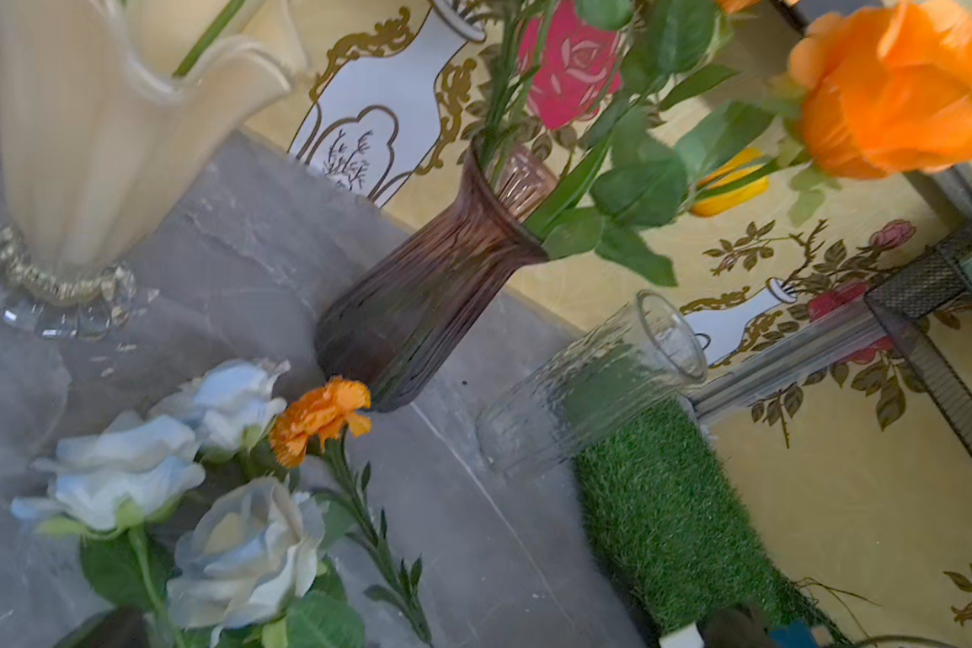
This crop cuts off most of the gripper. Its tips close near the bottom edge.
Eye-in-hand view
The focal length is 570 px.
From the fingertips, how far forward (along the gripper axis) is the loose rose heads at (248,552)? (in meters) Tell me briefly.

0.127 m along the approach axis.

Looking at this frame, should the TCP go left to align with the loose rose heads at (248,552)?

yes

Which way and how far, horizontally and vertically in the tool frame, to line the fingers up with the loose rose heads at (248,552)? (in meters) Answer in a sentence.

It's 0.079 m left and 0.122 m down in the gripper's frame.

